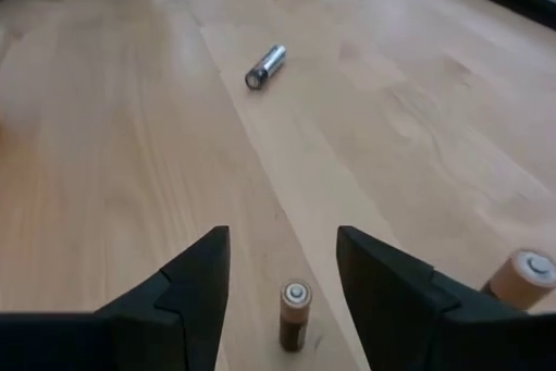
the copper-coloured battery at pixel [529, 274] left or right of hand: right
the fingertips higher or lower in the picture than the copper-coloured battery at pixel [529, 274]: higher
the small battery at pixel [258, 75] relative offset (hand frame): 0.7 cm left, 3.5 cm up and 17.3 cm forward
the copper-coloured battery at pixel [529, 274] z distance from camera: 10.5 cm
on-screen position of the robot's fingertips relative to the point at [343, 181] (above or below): below
